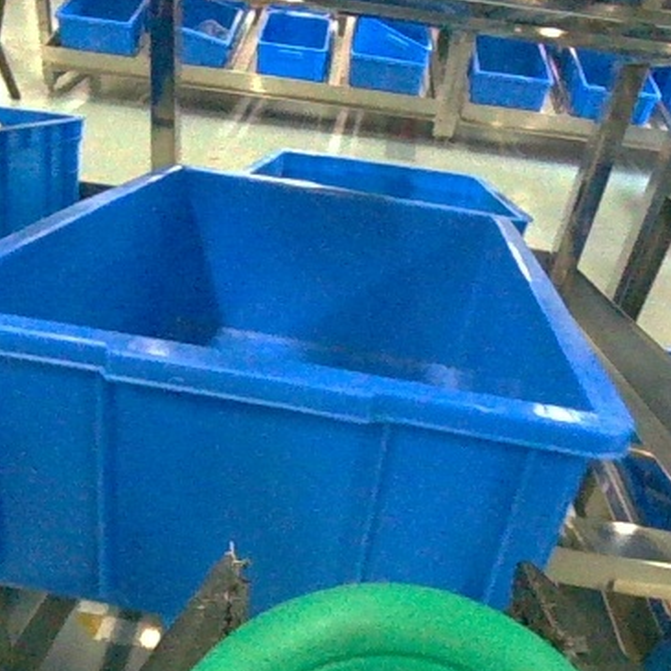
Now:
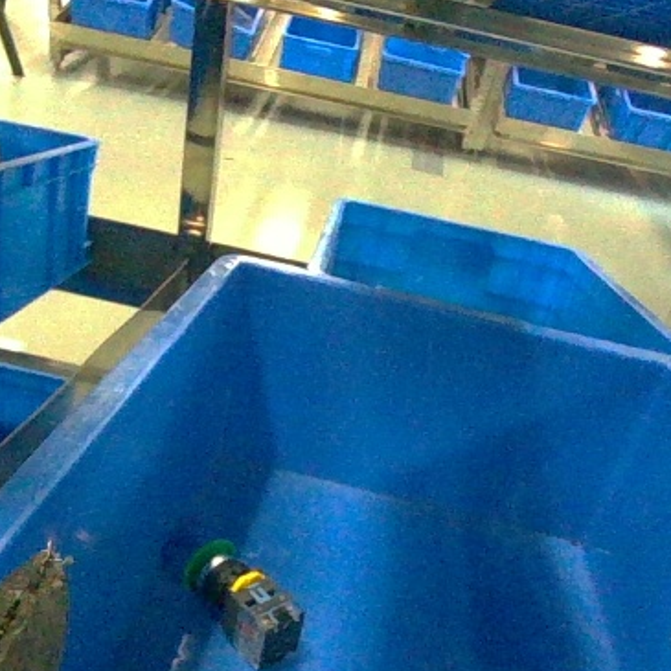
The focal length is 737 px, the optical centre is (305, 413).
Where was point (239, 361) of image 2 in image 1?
[188, 242]
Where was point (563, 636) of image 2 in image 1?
hidden
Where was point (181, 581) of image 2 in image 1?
hidden
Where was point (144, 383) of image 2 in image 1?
[104, 208]
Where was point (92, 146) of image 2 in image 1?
[78, 120]
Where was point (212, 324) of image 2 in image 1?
[159, 201]
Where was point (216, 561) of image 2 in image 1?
hidden
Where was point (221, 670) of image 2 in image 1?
hidden
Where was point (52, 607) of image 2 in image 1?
on the gripper
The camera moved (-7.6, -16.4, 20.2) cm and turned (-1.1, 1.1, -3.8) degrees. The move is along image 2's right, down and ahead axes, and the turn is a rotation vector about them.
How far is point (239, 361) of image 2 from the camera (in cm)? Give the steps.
Match in image 1: (188, 242)
Lens distortion: small
With the camera's turn undone = (188, 242) rotated by (1.1, -1.1, 3.8) degrees = (185, 219)
Disparity in y = 219 - 361 = -142 px
Pixels from centre = 219 - 413 = -194 px
Depth = (focal length * move down - pixels from centre * move ahead) / disparity = (737 * (-16.4) - (-194) * 20.2) / (-142) = (-12086.8 - (-3918.8)) / (-142) = -8168 / (-142) = 57.5 cm
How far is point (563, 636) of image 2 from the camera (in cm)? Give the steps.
Match in image 1: hidden, so can't triangulate
Depth by eye: about 50.8 cm
